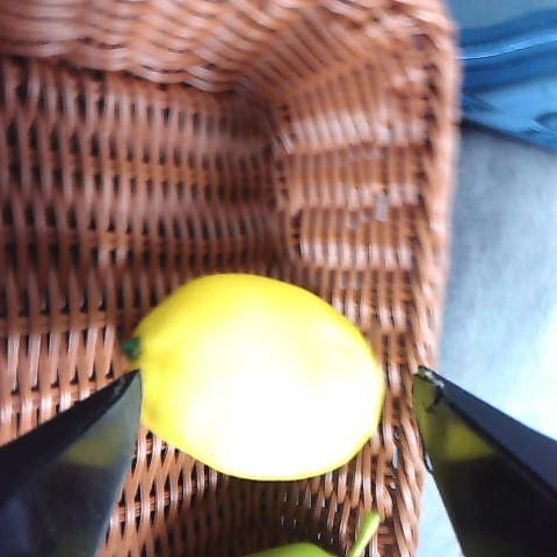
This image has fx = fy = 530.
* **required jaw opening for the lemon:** 7 cm
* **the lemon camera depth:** 13 cm
